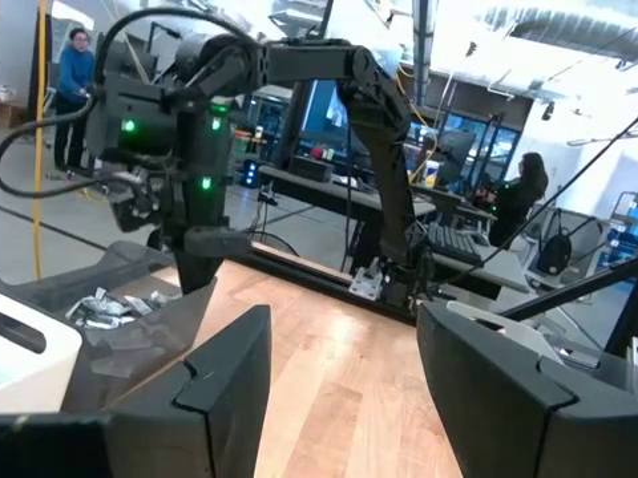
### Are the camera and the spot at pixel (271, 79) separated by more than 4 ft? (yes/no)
No

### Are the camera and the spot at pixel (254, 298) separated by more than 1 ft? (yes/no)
Yes

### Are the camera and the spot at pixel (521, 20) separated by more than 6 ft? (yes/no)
Yes

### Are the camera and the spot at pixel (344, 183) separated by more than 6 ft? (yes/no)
No

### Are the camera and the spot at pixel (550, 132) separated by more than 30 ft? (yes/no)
No

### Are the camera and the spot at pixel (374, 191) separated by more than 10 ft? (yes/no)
No

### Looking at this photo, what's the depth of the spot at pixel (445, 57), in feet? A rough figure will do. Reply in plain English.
16 ft or so.

